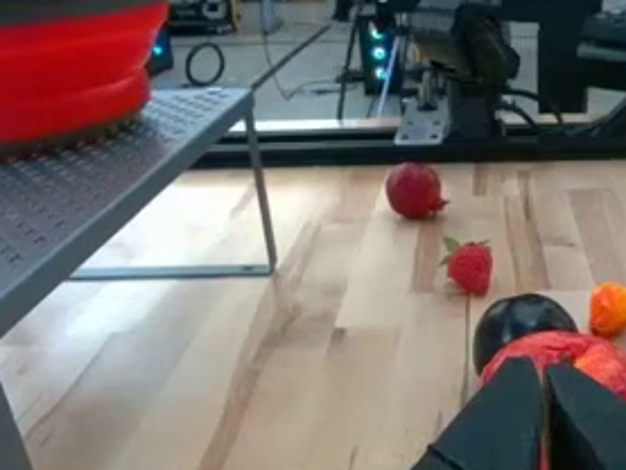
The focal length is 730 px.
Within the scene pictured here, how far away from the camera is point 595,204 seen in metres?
0.65

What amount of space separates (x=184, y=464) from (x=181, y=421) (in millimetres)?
38

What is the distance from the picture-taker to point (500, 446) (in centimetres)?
7.3

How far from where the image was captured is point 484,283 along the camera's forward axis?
531 millimetres

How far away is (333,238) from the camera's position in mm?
635

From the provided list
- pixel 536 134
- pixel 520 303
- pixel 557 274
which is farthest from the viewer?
pixel 536 134

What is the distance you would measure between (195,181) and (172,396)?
366 mm

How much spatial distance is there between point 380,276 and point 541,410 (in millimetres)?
485

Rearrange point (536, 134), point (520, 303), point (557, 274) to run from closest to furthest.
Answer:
1. point (520, 303)
2. point (557, 274)
3. point (536, 134)

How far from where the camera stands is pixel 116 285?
24.13 inches

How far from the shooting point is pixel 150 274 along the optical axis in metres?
0.62

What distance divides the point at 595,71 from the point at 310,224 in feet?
4.14

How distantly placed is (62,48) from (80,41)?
11 millimetres

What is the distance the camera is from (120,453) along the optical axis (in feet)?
1.41

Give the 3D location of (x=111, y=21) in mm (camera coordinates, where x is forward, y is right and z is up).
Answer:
(447, -109, 120)

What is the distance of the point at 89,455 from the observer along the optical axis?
0.43m

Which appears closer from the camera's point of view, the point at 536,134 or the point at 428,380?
the point at 428,380

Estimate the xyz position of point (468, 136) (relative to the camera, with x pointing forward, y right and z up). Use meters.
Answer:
(0.826, 0.179, 0.113)

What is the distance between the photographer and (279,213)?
0.70m

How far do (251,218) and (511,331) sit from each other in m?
0.37

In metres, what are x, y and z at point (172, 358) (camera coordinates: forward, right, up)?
(0.509, -0.089, -0.082)

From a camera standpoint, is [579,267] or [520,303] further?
[579,267]

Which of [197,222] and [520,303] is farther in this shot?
[197,222]
